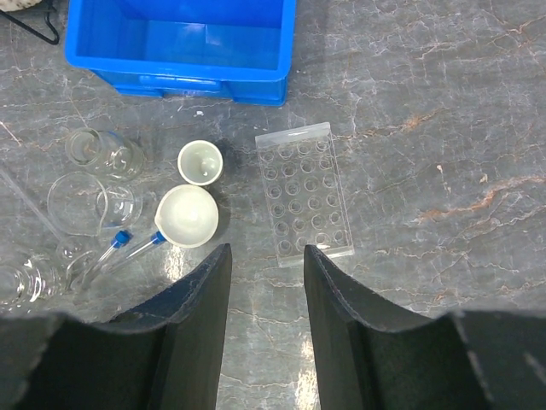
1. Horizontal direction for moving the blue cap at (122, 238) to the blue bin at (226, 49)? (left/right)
right
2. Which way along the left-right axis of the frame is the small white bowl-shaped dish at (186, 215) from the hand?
left
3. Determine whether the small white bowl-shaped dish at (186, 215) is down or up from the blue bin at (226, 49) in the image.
down
